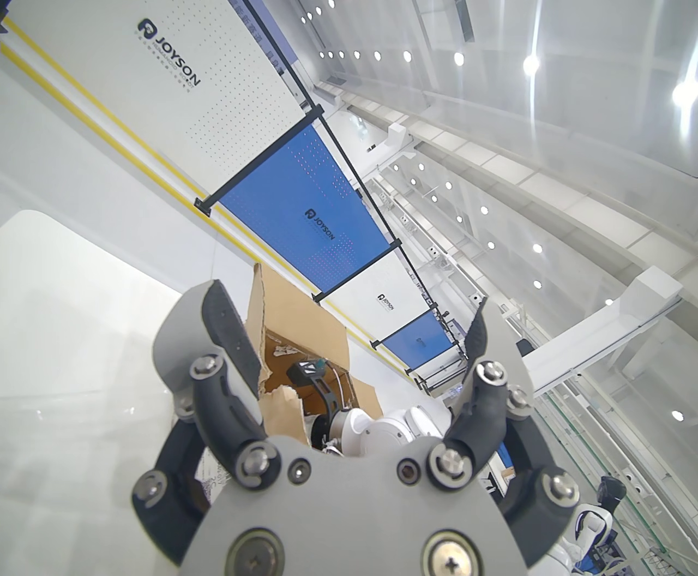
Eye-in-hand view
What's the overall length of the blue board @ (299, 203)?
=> Probably 1.39 m.
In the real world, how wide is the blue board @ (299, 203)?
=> About 0.91 m, judging by the image.
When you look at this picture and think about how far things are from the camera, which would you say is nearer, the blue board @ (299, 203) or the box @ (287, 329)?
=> The box, I think.
